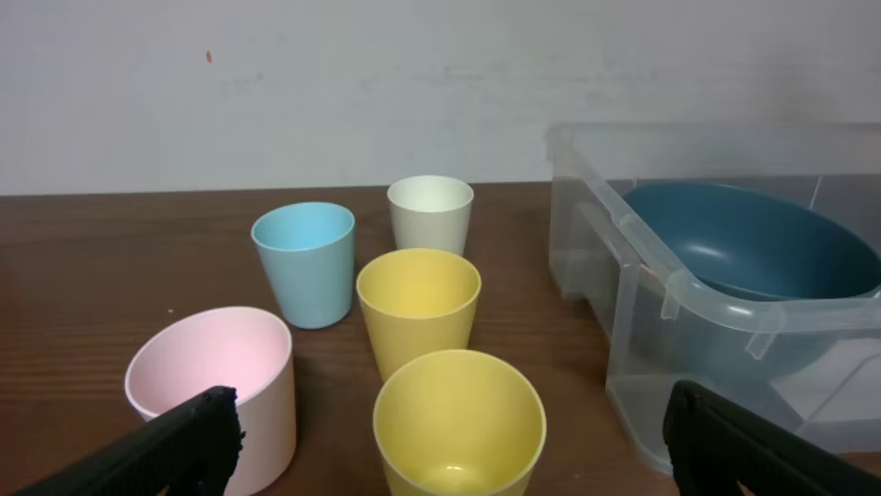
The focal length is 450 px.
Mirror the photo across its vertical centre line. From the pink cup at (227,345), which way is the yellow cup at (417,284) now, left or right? Left
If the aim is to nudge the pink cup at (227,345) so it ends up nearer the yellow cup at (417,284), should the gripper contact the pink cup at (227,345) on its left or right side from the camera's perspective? Left
